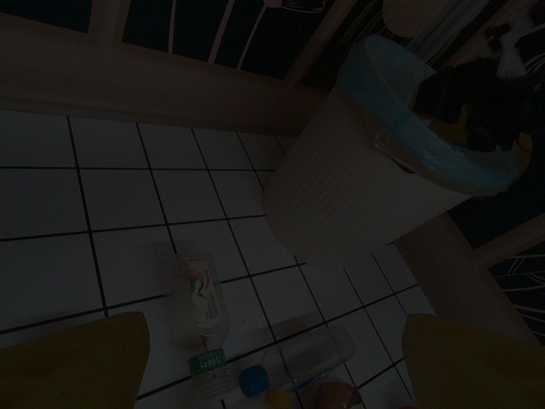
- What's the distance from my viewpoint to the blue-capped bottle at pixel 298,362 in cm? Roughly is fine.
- Roughly 42 cm.
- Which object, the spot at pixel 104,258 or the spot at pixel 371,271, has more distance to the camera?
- The spot at pixel 371,271.
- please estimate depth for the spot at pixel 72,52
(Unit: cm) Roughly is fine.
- Roughly 46 cm.
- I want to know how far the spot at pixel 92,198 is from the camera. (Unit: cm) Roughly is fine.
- Roughly 44 cm.
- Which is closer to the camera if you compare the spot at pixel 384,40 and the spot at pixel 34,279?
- The spot at pixel 34,279.
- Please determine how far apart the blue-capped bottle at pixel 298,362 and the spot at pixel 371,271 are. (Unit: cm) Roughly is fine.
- Roughly 29 cm.
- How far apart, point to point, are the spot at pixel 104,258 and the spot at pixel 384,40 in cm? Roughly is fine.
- Roughly 49 cm.
